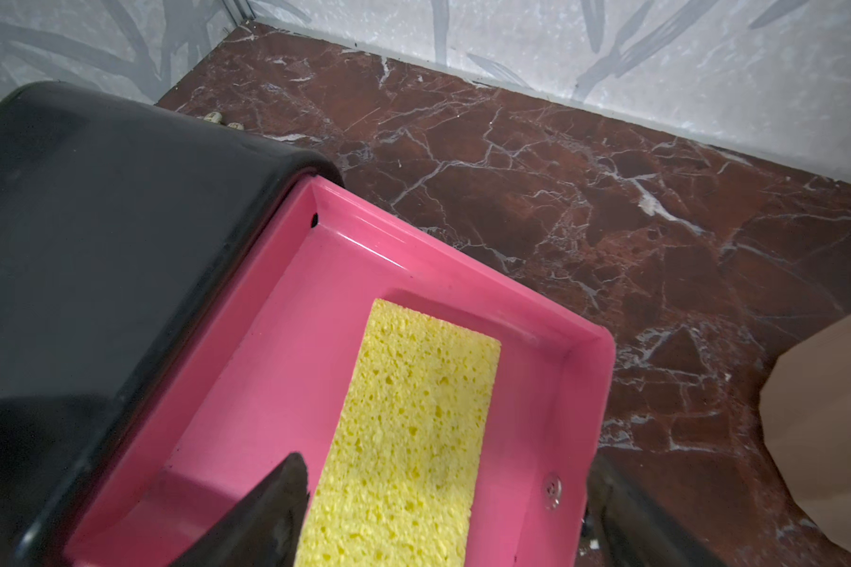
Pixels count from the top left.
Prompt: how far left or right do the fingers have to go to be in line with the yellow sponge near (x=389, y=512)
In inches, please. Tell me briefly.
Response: Close to 1 inch left.

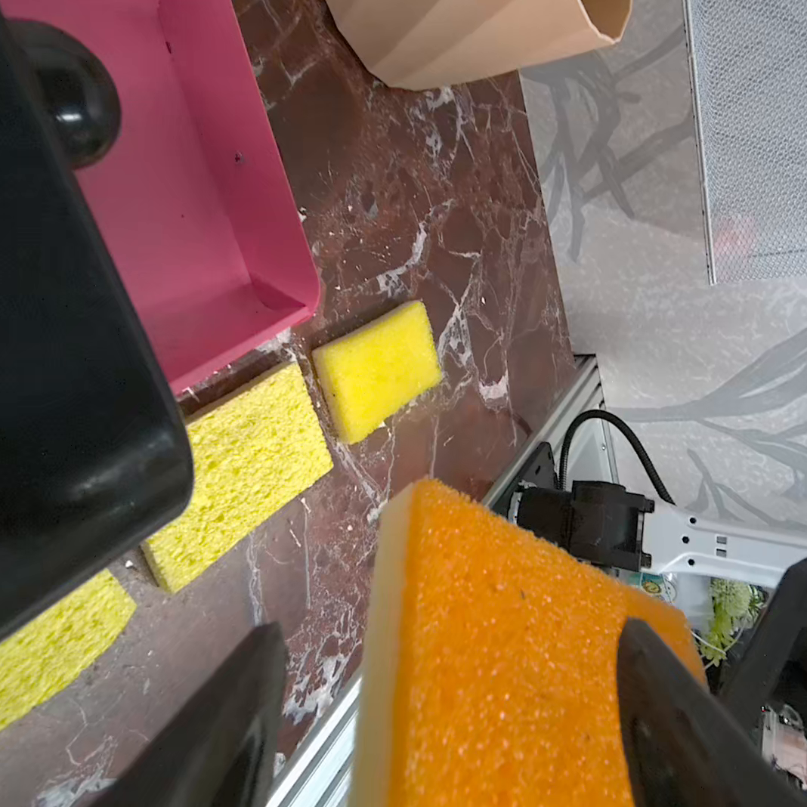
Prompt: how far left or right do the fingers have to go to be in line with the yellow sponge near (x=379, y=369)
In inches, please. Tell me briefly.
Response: Close to 2 inches left.

